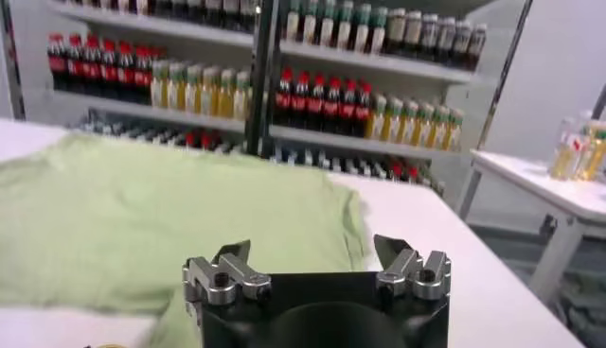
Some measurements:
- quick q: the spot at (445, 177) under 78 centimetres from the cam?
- no
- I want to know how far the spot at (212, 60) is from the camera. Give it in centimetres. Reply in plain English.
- The depth of the spot at (212, 60) is 131.1 centimetres.
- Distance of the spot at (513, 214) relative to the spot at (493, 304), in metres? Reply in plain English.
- Taking depth into account, the spot at (493, 304) and the spot at (513, 214) are 2.487 metres apart.
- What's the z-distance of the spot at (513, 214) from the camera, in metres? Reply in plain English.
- Seen from the camera, the spot at (513, 214) lies at a depth of 2.369 metres.
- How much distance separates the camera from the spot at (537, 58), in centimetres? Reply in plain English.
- Measured from the camera, the spot at (537, 58) is 185.8 centimetres away.
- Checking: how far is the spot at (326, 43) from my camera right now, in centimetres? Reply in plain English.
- The range from the camera to the spot at (326, 43) is 120.9 centimetres.
